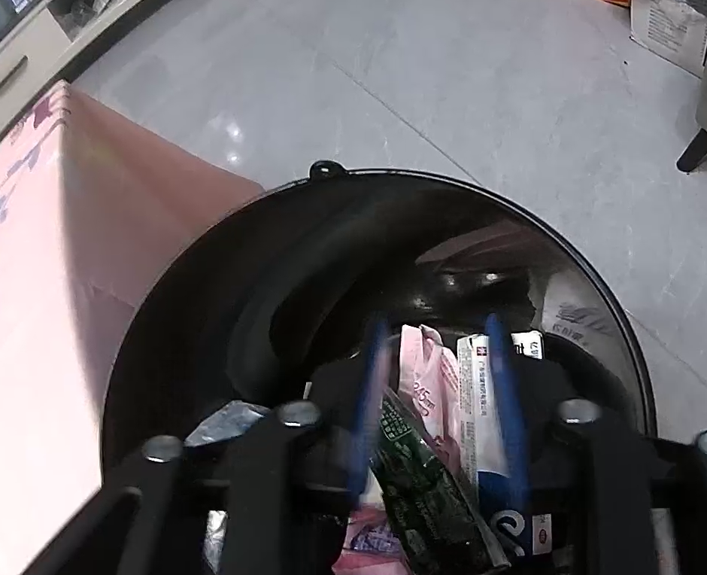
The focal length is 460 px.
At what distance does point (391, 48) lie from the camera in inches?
34.88

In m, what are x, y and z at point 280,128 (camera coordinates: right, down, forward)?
(-0.155, -0.314, 0.895)

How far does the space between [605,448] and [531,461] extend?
13mm

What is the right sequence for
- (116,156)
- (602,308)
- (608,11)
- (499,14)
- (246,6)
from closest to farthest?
(602,308) < (116,156) < (608,11) < (499,14) < (246,6)

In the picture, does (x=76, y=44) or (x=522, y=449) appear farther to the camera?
(x=76, y=44)

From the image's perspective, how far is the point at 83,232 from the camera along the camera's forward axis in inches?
12.18

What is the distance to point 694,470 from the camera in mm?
58

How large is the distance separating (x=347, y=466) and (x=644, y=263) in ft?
1.935

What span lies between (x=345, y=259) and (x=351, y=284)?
14mm

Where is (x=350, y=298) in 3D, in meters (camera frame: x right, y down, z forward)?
(-0.001, 0.005, 0.231)

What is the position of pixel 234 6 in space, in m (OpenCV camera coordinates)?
(-0.427, -0.871, 1.266)

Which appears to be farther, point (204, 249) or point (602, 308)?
point (204, 249)

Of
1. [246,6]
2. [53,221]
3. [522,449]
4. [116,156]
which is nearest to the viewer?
[522,449]

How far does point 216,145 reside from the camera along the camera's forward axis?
0.951 meters

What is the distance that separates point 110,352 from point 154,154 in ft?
1.163

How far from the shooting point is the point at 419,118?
0.773 meters

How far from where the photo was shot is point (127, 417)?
0.198 m

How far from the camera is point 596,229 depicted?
56.9 centimetres

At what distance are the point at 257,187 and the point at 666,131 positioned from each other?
0.670m

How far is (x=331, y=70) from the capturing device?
36.31 inches

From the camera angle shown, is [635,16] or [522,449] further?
[635,16]

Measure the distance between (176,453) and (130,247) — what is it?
1.072 feet

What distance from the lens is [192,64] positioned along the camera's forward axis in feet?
3.850
